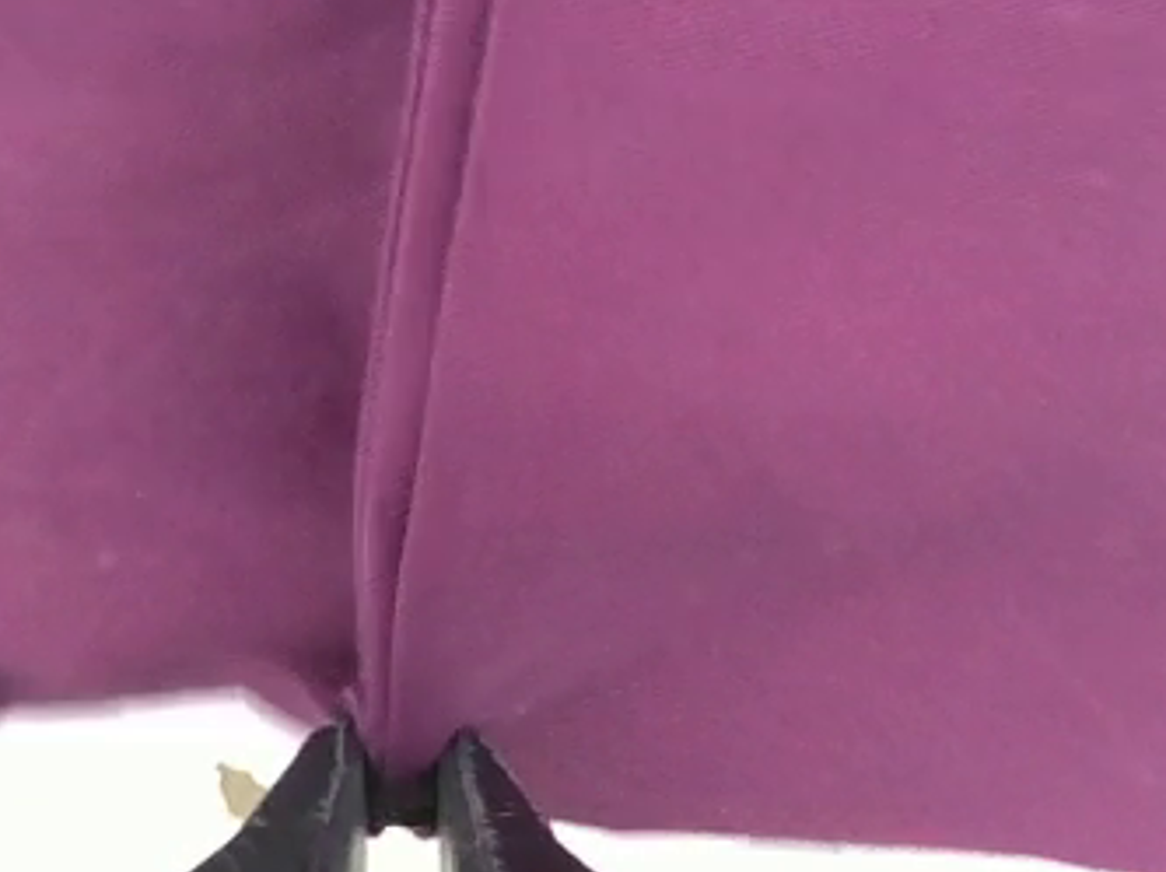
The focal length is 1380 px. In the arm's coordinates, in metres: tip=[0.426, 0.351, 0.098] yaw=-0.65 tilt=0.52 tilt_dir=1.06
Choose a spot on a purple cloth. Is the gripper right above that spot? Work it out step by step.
Purple cloth: pixel (772, 278)
Where the gripper would land: (423, 640)
Error right in the image ≈ 0.045 m
Error up in the image ≈ 0.044 m
Image right, in the arm's axes = (cos(yaw), sin(yaw)) = (cos(-0.65), sin(-0.65)) = (0.796, -0.605)
Image up, in the arm's axes = (-sin(yaw), cos(yaw)) = (0.605, 0.796)
Move = error right · image right + error up · image up = 0.045 · (0.796, -0.605) + 0.044 · (0.605, 0.796) = (0.062, 0.008) m
New position = tip + move = (0.426, 0.351) + (0.062, 0.008) = (0.488, 0.359) m
Length of the move = √(0.062² + 0.008²) = 0.063 m
Lined up (within 0.02 m)? 0.063 ≥ 0.02, so no
